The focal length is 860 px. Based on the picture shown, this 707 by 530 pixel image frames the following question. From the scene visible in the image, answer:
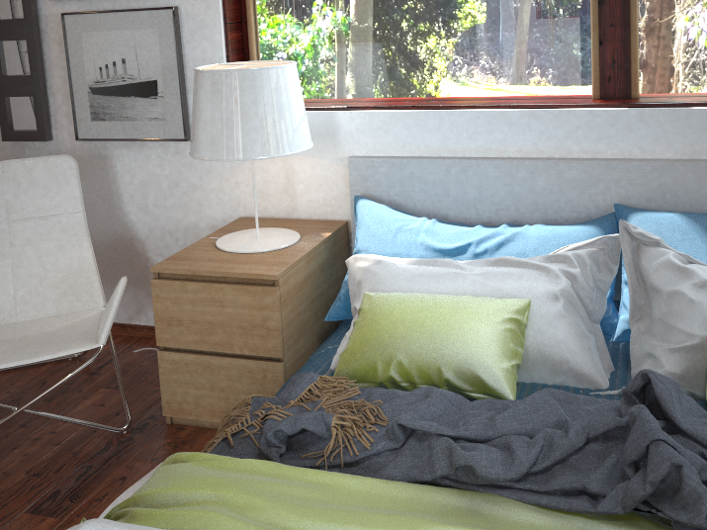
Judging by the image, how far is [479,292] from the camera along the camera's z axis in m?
2.38

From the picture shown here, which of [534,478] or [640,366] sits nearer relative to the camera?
[534,478]

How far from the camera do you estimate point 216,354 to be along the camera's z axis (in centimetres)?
272

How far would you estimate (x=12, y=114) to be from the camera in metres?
3.44

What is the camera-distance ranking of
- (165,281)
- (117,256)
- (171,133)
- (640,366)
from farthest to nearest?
(117,256) → (171,133) → (165,281) → (640,366)

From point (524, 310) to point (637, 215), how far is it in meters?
0.58

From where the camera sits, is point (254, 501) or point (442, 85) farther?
point (442, 85)

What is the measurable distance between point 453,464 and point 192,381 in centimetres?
123

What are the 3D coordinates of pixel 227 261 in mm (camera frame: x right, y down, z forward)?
(-387, -14, 2697)

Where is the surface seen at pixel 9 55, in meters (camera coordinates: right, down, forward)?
(-1.38, -0.83, 3.36)

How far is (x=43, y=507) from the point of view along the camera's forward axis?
245cm

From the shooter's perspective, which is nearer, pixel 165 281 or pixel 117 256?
pixel 165 281

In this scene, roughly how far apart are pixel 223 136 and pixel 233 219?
69 cm

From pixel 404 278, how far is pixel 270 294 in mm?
397

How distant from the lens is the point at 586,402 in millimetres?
1898

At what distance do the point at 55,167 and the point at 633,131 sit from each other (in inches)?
77.9

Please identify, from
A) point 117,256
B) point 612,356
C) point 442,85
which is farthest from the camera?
point 117,256

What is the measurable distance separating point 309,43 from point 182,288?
3.42 feet

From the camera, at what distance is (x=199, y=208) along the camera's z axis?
130 inches

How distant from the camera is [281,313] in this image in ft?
8.50

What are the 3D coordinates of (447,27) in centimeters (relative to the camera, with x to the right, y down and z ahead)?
(33, -82, 291)

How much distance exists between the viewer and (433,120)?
2890 mm

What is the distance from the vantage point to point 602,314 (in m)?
2.42
